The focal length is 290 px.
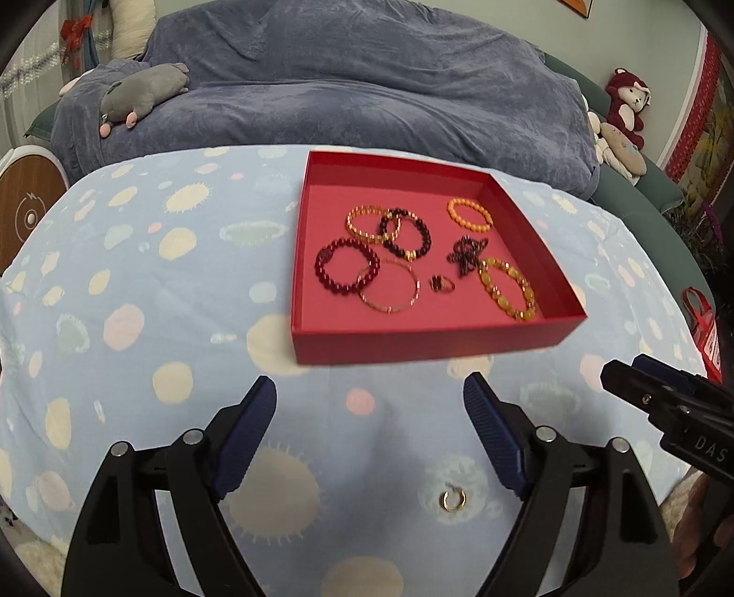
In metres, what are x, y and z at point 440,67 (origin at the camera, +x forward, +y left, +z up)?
(0.910, -0.315, 0.987)

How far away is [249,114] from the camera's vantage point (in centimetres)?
68.4

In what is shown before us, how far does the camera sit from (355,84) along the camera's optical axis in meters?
0.874

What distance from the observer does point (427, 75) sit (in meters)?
0.919

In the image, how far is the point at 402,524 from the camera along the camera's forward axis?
138mm

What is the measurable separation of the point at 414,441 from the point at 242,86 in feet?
4.223

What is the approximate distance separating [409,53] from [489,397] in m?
1.327

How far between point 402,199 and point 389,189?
2.4cm

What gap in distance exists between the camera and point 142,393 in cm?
15.7

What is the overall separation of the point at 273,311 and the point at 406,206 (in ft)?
0.683

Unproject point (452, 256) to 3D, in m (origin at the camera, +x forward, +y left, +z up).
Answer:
(0.283, -0.087, 0.042)

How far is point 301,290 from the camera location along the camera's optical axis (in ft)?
0.727

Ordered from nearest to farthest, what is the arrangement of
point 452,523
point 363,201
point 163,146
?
point 452,523
point 363,201
point 163,146

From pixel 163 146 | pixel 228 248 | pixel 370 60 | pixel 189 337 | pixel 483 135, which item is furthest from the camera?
pixel 370 60

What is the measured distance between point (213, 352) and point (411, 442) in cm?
15.5

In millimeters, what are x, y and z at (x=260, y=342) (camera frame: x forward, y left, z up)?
(203, 79, -32)

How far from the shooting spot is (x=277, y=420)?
0.557ft

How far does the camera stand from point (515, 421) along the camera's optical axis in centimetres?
8.0

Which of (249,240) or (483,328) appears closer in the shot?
(483,328)

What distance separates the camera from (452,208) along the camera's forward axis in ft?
1.115

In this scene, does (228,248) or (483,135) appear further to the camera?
(483,135)

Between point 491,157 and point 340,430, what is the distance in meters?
0.967

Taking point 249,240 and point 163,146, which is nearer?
point 249,240
